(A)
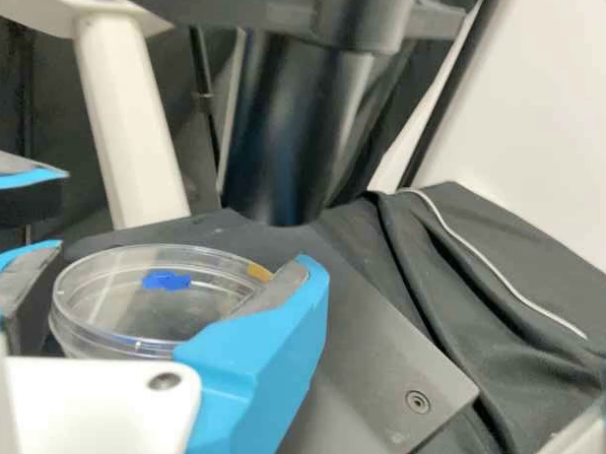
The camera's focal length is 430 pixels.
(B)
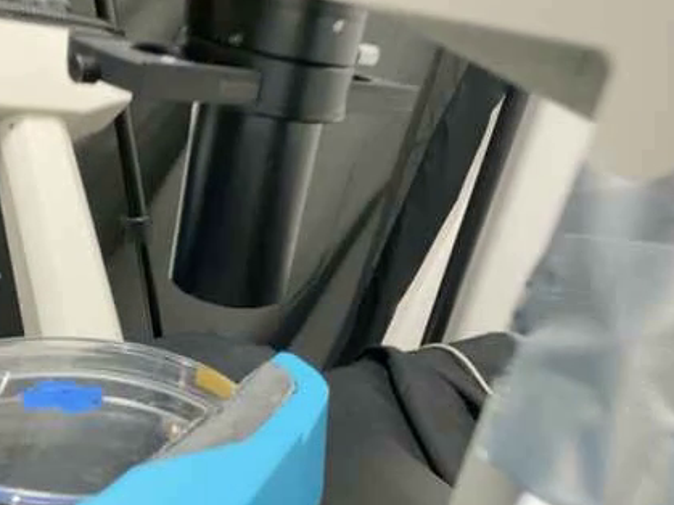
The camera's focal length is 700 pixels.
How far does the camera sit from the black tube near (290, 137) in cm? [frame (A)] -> 14.8 cm
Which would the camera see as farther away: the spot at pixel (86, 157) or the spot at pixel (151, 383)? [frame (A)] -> The spot at pixel (86, 157)
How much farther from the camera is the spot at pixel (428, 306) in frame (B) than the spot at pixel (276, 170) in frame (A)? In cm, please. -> 93.7 cm
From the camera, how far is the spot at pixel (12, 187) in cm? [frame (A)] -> 18.3 cm
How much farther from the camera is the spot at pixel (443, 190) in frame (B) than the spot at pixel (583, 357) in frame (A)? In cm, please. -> 50.5 cm
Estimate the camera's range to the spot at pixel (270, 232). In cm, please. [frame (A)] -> 28.8 cm
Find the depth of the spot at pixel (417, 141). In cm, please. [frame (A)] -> 94.4 cm
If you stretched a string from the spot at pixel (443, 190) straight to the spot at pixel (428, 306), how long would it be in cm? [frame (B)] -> 18.3 cm
